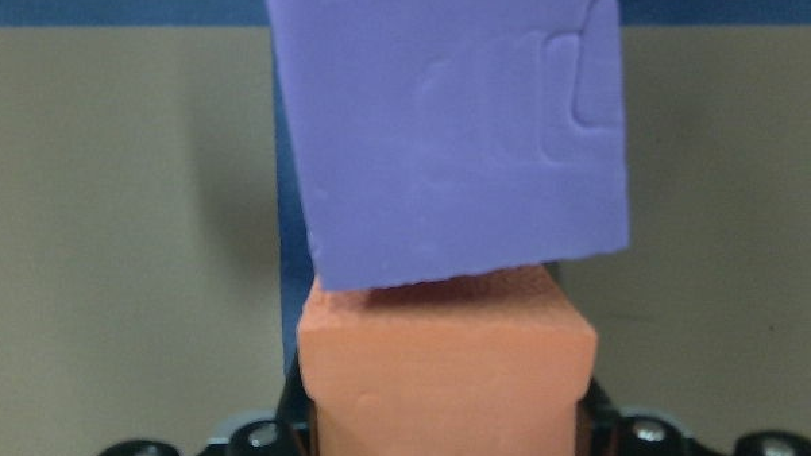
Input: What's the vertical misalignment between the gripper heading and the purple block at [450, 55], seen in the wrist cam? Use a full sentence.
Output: The gripper's vertical error to the purple block at [450, 55], expressed in its own frame, is 7.6cm up.
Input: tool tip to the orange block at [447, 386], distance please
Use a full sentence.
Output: The gap between the jaw tips and the orange block at [447, 386] is about 4.2cm.
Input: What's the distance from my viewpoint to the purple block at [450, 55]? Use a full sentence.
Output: The camera's distance to the purple block at [450, 55] comes out to 10.6cm.
